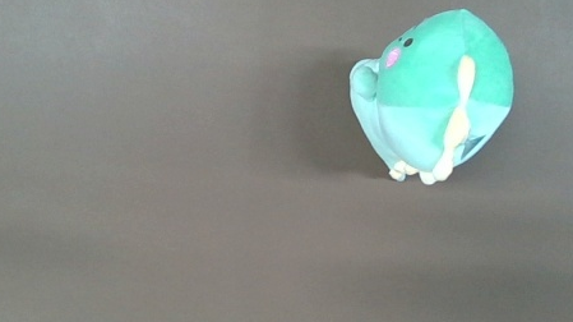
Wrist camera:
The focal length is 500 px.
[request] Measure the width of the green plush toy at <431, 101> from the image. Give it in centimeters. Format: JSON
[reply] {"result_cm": 11}
